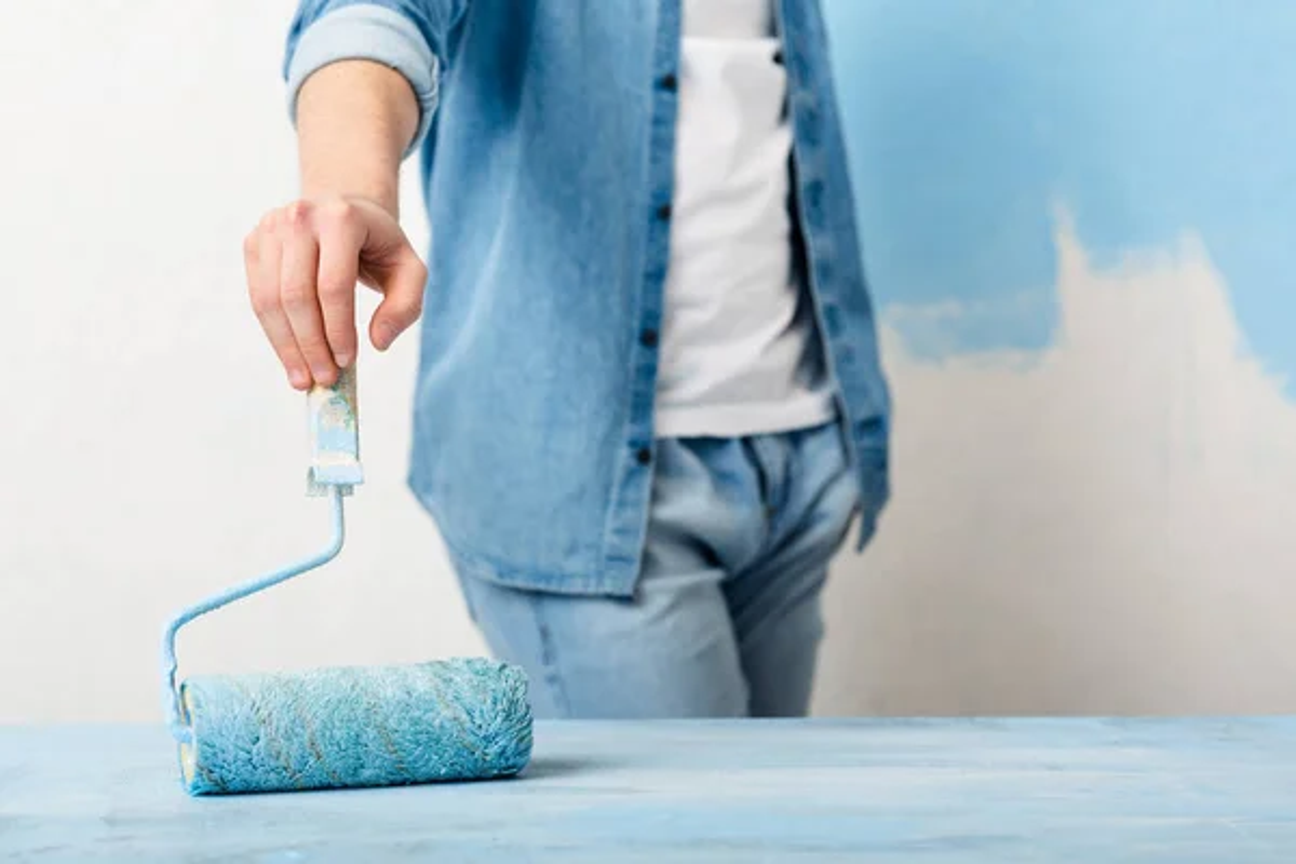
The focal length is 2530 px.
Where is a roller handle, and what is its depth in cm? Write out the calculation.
Location: (322, 480)
Edge pixels: (167, 718), (353, 363)
Apparent size = sqrt((353 - 167)**2 + (718 - 363)**2) = 401 px
True size ~ 23.0 cm
Depth = focal length * true size / apparent size = 2530 * 23.0 / 401 = 145.1 cm
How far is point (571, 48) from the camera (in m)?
1.882
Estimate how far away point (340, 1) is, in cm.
163.5
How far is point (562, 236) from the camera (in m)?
1.908
